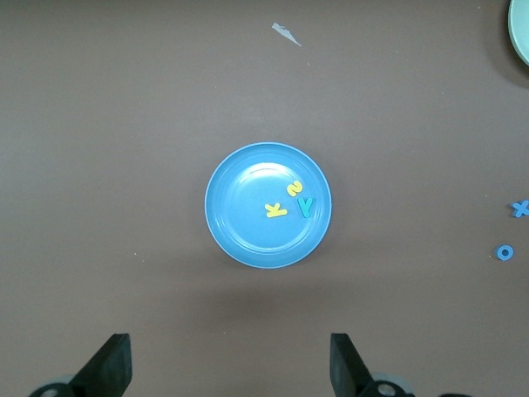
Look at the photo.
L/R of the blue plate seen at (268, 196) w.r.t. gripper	right
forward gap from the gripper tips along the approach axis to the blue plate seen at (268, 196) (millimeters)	385
